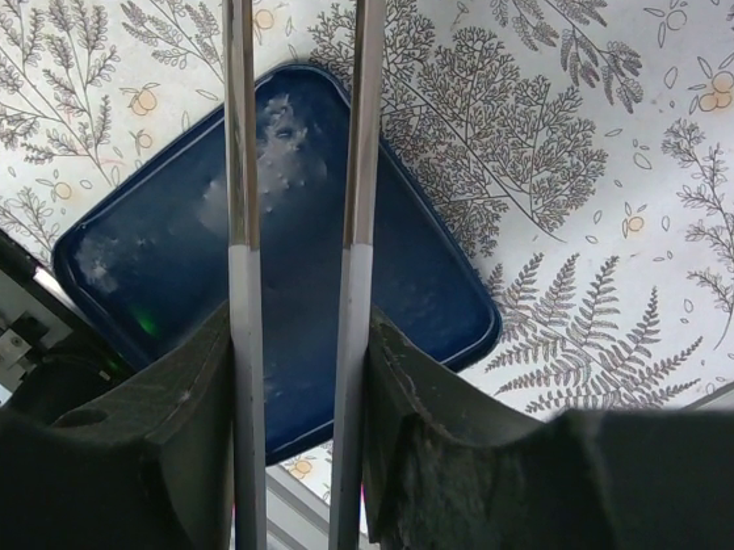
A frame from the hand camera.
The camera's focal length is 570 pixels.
Operator: Left or right of the gripper: the blue lid located at (141, 257)? Reply in plain English.
Robot: Should be left.
Operator: Still short of the blue lid located at (141, 257) after the jaws advance 50 millimetres straight ahead? (Y/N)
Robot: Y
